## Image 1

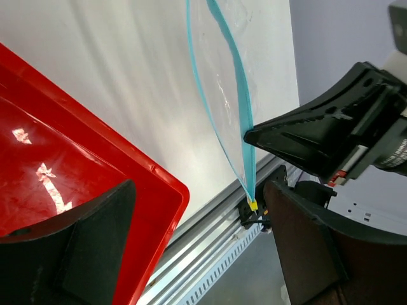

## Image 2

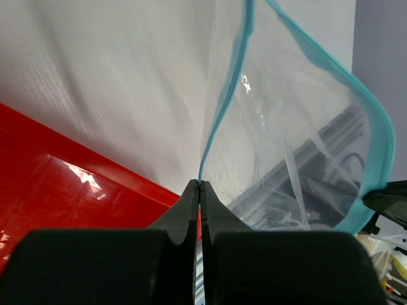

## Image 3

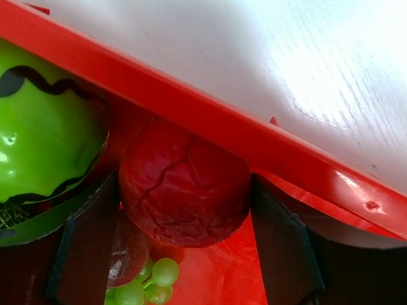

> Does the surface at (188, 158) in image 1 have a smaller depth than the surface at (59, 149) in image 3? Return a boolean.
false
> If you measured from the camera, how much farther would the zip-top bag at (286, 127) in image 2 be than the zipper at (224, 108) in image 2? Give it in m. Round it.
0.09 m
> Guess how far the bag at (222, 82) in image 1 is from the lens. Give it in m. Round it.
0.45 m
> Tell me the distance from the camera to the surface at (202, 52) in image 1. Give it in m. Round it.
0.41 m
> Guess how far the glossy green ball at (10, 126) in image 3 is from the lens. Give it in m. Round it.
0.11 m
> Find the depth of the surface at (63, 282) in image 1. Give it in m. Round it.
0.07 m
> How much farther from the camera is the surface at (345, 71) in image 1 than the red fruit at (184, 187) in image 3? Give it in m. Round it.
0.53 m
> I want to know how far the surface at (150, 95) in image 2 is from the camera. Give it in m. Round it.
0.26 m
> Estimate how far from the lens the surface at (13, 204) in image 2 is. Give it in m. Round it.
0.20 m
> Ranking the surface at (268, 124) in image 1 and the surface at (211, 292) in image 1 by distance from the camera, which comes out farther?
the surface at (211, 292) in image 1
